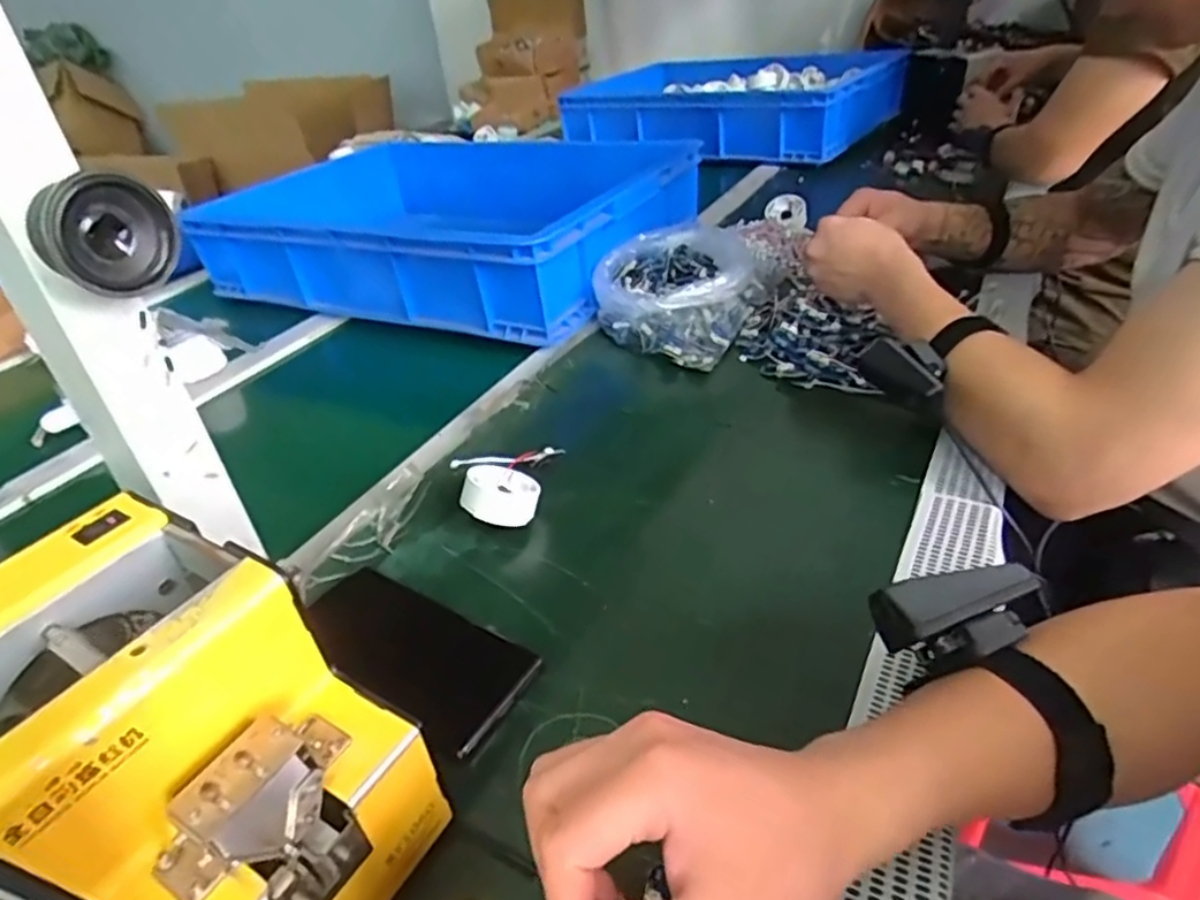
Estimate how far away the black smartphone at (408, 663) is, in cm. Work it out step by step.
Edge pixels: (328, 589), (501, 719)
Physical size across the line of sight ≈ 13.4 cm
Size in the image = √((501 - 328)² + (719 - 589)²) = 216 px
Focal length ≈ 700 px
Depth = focal length · physical size / size in the image = 700 · 13.4 / 216 = 43.4 cm
